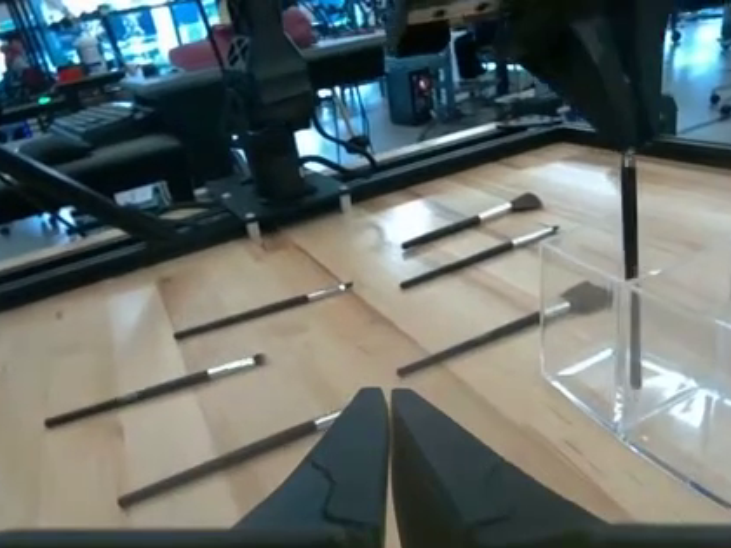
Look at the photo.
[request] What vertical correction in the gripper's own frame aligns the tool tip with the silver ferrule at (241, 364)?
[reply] down by 10.4 centimeters
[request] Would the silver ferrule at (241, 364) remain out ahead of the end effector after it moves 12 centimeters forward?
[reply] yes
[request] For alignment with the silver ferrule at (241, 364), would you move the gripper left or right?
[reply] left
